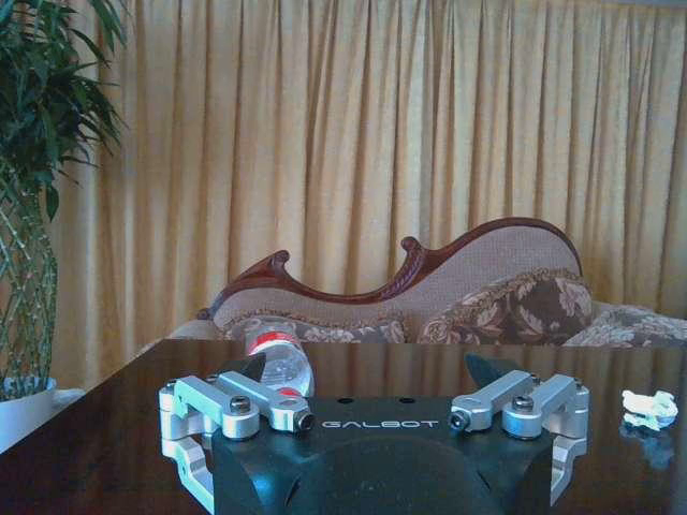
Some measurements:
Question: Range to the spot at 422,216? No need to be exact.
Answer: In this image, the depth of the spot at 422,216 is roughly 2.3 metres.

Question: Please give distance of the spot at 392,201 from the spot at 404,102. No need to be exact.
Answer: Taking depth into account, the spot at 392,201 and the spot at 404,102 are 0.5 metres apart.

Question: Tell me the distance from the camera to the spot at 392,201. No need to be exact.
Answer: Seen from the camera, the spot at 392,201 lies at a depth of 2.3 metres.

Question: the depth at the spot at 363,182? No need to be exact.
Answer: The z-distance from the camera to the spot at 363,182 is 2.3 metres.

